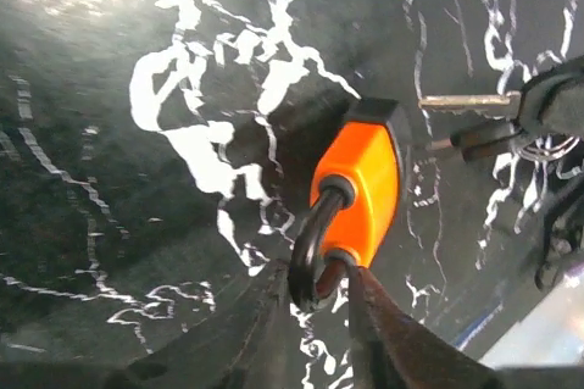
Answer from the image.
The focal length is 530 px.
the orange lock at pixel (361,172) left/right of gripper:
right
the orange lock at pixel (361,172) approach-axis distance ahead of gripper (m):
0.02
